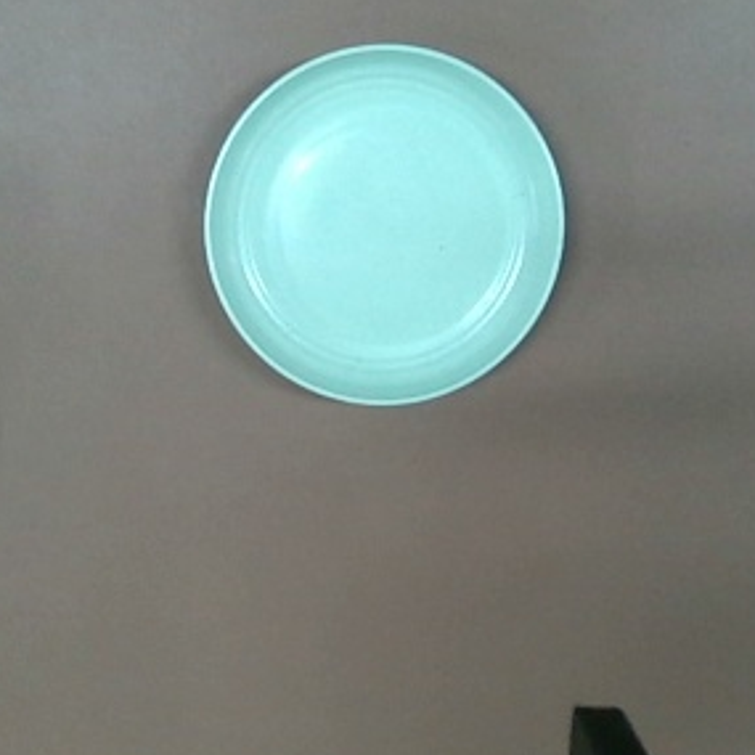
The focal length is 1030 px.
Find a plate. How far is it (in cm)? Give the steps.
Pixel: (382, 221)
Edges: (205, 225), (562, 225)
Size in the image = 562 - 205 = 357 px
True size ≈ 19.9 cm
Depth = focal length × true size / size in the image = 1030 × 19.9 / 357 = 57.4 cm
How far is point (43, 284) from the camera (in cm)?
60.3
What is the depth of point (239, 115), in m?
0.580
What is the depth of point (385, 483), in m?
0.630
